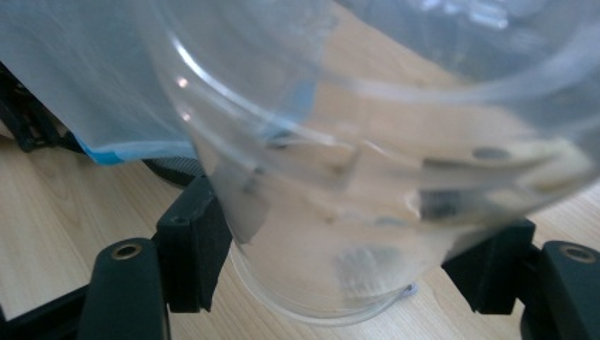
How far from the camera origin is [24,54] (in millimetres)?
156

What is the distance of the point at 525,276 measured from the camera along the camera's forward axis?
70mm

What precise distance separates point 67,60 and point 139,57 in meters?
0.040

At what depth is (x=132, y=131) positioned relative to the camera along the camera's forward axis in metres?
0.209

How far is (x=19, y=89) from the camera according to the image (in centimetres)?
31.9

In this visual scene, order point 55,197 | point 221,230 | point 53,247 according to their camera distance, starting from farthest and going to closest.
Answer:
1. point 55,197
2. point 53,247
3. point 221,230

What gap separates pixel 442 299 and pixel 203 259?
29.4 cm

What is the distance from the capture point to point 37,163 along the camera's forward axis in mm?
372

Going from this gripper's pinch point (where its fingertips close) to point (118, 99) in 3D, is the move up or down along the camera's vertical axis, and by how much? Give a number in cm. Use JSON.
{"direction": "up", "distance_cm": 4.8}

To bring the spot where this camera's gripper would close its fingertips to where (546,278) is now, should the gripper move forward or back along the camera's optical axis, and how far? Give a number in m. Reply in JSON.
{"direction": "back", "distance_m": 0.051}

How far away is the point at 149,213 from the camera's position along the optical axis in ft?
1.114

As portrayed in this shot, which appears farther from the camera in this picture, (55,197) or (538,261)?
(55,197)

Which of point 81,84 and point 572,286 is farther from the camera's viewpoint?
point 81,84

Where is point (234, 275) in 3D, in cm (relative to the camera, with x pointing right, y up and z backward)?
(-6.5, -10.5, -30.5)

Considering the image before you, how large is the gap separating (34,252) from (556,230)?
555 mm

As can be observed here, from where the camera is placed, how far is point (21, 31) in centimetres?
14.3

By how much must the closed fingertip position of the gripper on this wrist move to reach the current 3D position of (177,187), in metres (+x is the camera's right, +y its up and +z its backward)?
(-0.149, -0.014, -0.241)

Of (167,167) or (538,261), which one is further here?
(167,167)

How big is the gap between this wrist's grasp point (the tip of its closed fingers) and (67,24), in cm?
13.7

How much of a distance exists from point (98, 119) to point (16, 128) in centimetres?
19.9

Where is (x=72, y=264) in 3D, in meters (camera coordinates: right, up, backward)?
(-0.231, -0.097, -0.311)

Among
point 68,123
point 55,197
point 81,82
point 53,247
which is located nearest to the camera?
point 81,82

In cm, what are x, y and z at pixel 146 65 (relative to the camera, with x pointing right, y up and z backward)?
(-8.0, 5.4, -16.0)

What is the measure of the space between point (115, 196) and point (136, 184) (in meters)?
0.025

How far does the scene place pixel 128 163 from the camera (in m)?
0.372

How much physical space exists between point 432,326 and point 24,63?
1.171ft

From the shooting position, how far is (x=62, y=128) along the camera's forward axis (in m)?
0.343
